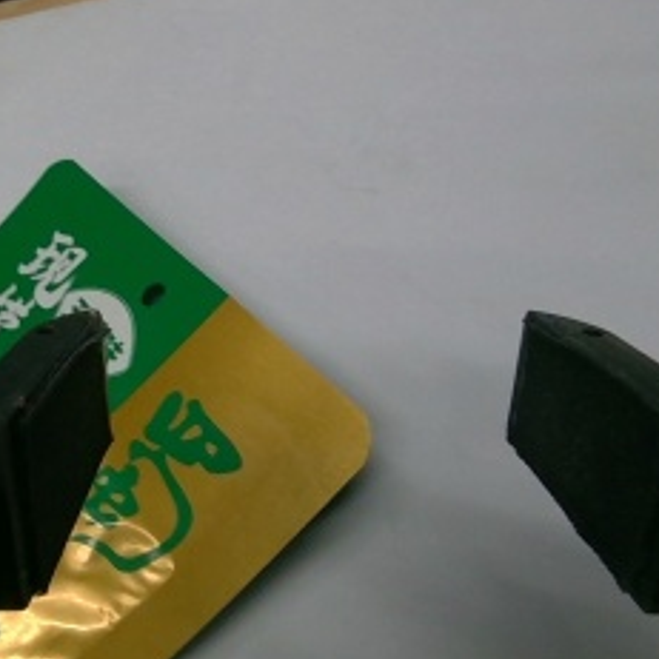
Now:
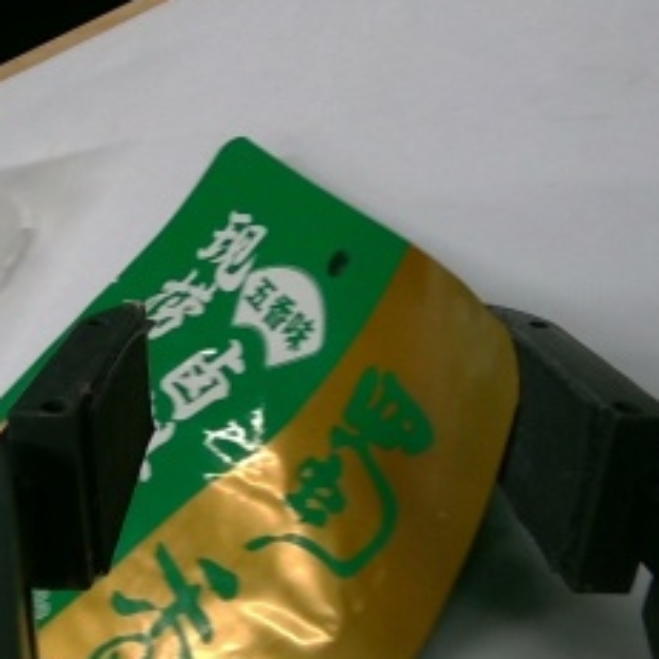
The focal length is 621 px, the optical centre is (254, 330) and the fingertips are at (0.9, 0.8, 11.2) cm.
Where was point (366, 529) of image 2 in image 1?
[156, 533]
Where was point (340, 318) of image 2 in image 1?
[150, 343]
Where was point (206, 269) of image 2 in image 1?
[26, 285]
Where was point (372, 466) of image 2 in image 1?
[169, 479]
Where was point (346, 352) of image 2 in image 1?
[152, 375]
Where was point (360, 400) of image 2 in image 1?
[163, 420]
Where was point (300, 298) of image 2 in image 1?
[113, 321]
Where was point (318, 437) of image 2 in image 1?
[116, 449]
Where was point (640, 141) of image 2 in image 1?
[400, 214]
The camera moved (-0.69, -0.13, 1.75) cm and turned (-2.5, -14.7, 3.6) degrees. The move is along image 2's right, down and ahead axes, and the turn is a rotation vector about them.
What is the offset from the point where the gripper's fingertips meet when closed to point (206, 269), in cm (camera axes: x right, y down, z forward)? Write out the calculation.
Same point in image 1: (26, 285)
Lens distortion: small, but there's too little parallax to triangulate reliably
Depth by eye: about 19.2 cm
Right of the camera = (x - centre x) * depth / focal length = (206 - 254) * 19.2 / 621 = -1.5 cm
Down from the camera = (y - centre y) * depth / focal length = (269 - 330) * 19.2 / 621 = -1.9 cm
From the fingertips = (right, down, depth) - fingertips = (-1.5, -1.9, 19.2) - (0.9, 0.8, 11.2) = (-2.4, -2.7, 8.0) cm
Would closing now pinch that exact spot? no
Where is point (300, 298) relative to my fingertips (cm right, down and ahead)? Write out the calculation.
Same point in image 1: (113, 321)
Lens distortion: small
Corrected for the turn = (113, 321) rotated by (2.5, 14.7, -3.6) degrees = (273, 298)
Disparity in x = 273 - 300 = -27 px
Pixels from centre = 273 - 254 = 19 px
Depth = (focal length * move right - pixels from centre * move ahead) / disparity = (621 * (-0.69) - 19 * 1.75) / (-27) = (-428.49 - 33.25) / (-27) = -461.74 / (-27) = 17.1 cm
Right of the camera = (x - centre x) * depth / focal length = (300 - 254) * 17.1 / 621 = 1.3 cm
Down from the camera = (y - centre y) * depth / focal length = (298 - 330) * 17.1 / 621 = -0.9 cm
From the fingertips = (right, down, depth) - fingertips = (1.3, -0.9, 17.1) - (0.9, 0.8, 11.2) = (0.4, -1.7, 5.9) cm
Would closing now pinch that exact spot? no
